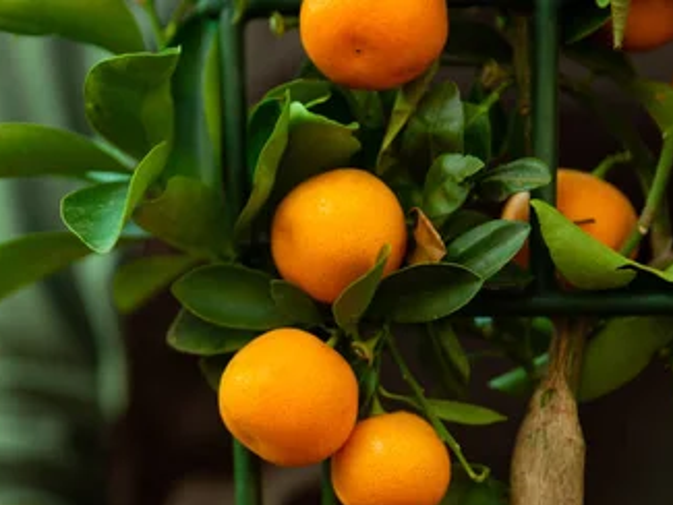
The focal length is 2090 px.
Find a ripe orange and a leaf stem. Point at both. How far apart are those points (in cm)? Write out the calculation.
Ripe orange: at (288, 398), depth ≈ 50.5 cm
Leaf stem: at (427, 408), depth ≈ 54.9 cm
Gap in the image plane ≈ 3.9 cm
Depth gap = 54.9 - 50.5 = 4.4 cm
Straight-line distance = √(gap in the image plane² + depth gap²) = √(3.9² + 4.4²) = 5.9 cm
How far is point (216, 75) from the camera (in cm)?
55.7
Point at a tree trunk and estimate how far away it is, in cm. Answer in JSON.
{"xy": [549, 470], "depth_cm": 56.0}
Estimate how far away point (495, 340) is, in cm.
59.6
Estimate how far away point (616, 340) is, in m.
0.567
